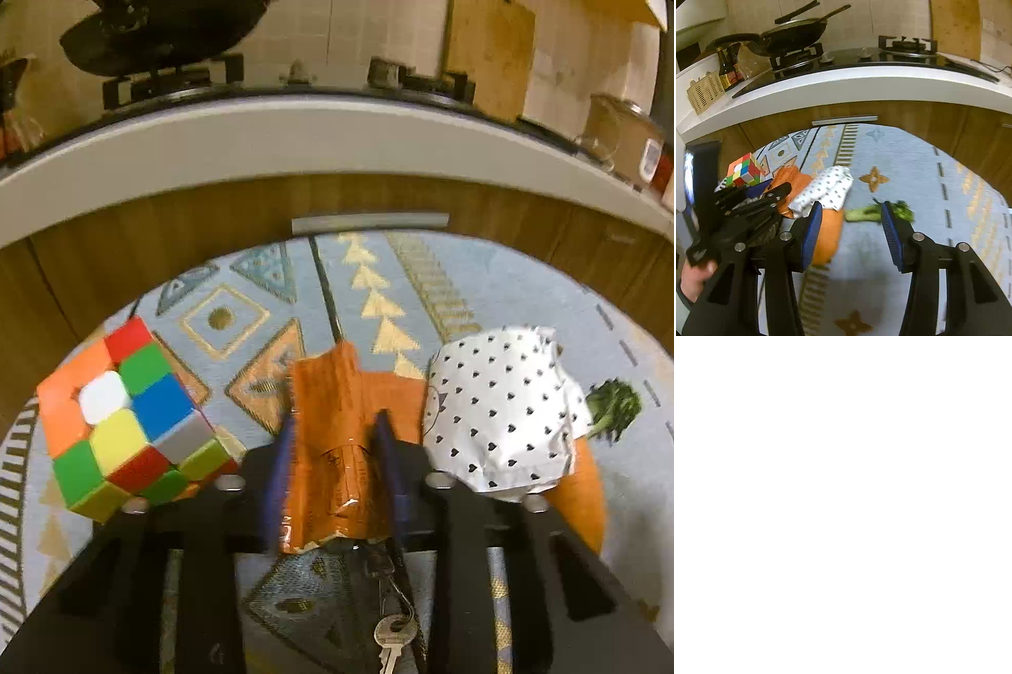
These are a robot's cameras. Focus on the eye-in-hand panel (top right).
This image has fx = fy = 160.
farthest of the carrot seen at 827,235 and the surface at 936,62 - The surface at 936,62
range to the surface at 819,84 - 0.267m
depth to the surface at 925,105 - 0.285m
